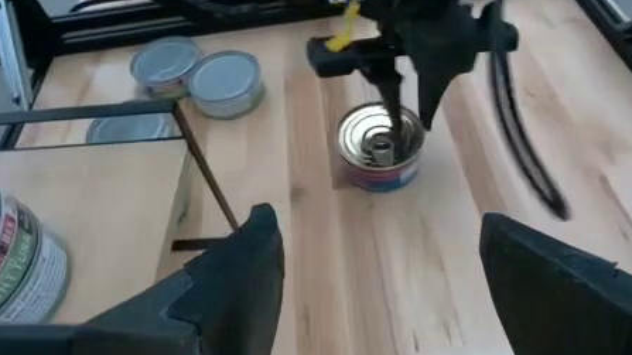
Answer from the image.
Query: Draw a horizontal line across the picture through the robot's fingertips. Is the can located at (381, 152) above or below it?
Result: Above
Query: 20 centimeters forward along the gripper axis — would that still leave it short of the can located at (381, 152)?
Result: Yes
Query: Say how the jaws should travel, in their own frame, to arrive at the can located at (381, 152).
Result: Right: 2.3 centimeters / down: 9.8 centimeters / forward: 31.2 centimeters
